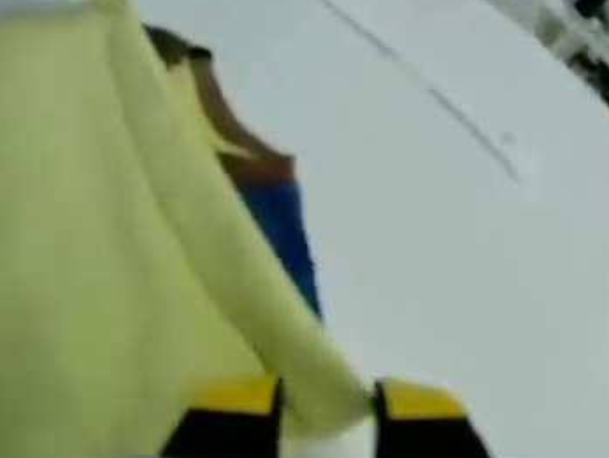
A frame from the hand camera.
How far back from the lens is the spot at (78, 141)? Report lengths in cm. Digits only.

17.5

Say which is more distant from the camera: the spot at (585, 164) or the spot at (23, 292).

spot at (585, 164)

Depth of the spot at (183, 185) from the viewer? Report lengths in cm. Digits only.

16.9

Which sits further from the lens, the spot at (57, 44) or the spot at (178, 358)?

spot at (57, 44)

